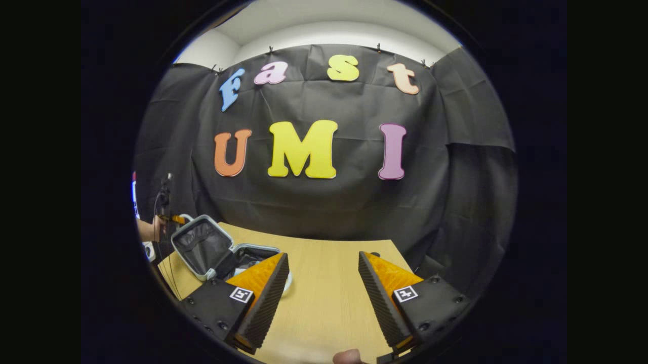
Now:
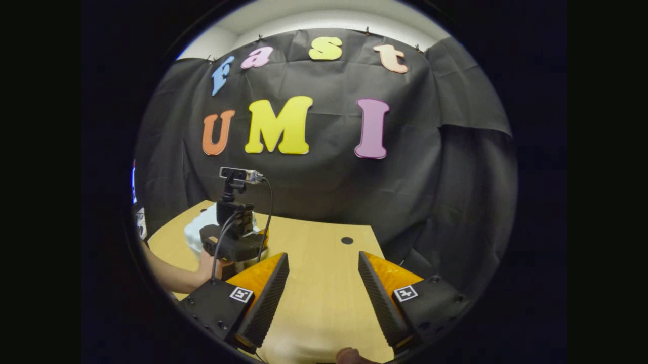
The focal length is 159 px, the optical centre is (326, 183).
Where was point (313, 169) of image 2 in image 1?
[340, 192]
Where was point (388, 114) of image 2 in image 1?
[405, 137]
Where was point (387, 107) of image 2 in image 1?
[404, 131]
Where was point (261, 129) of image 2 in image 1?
[286, 152]
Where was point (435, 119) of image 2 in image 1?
[443, 136]
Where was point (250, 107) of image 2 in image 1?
[271, 128]
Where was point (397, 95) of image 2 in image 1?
[412, 118]
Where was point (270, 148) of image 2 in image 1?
[296, 173]
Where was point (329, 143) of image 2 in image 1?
[355, 168]
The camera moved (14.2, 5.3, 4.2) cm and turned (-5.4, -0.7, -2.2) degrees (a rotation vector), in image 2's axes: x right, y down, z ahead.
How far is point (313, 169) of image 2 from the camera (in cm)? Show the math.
Same point in image 1: (340, 192)
Lens distortion: small
With the camera's turn undone = (340, 192) rotated by (5.4, 0.7, 2.2) degrees = (342, 178)
Parallax in x = 342 - 313 = 29 px
Pixels from centre = 342 - 326 = 16 px
Depth = (focal length × move right - pixels from centre × move ahead) / parallax = (159 × 14.2 - 16 × 4.2) / 29 = (2257.8 - 67.2) / 29 = 2190.6 / 29 = 75.5 cm
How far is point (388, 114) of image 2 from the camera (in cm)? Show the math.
Same point in image 1: (405, 137)
Lens distortion: too large to triangulate
Depth by eye ≈ 68.4 cm
